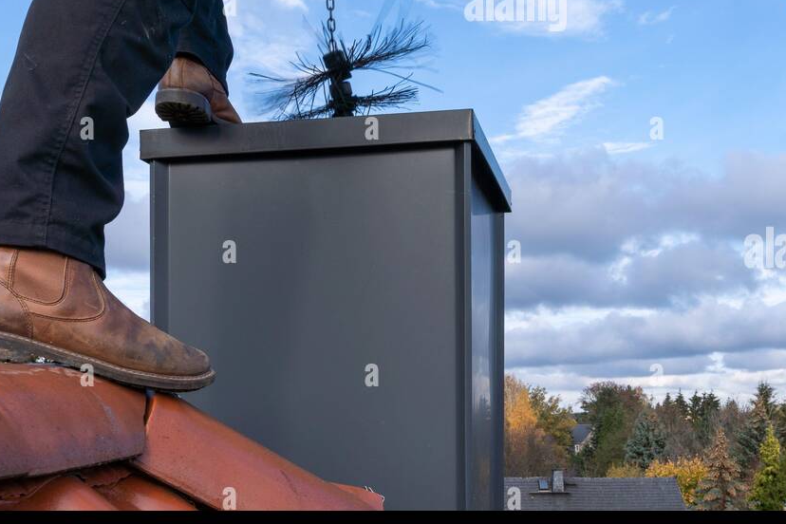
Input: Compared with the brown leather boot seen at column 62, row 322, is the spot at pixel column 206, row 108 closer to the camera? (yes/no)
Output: No
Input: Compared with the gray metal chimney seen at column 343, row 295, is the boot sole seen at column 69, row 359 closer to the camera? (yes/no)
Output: Yes
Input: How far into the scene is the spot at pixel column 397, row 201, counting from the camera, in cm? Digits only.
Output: 196.2
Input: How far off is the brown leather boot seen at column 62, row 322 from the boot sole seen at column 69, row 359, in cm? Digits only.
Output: 3.7
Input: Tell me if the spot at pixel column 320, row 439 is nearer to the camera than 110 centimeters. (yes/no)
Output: No
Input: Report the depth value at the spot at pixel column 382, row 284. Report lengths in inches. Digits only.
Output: 76.4
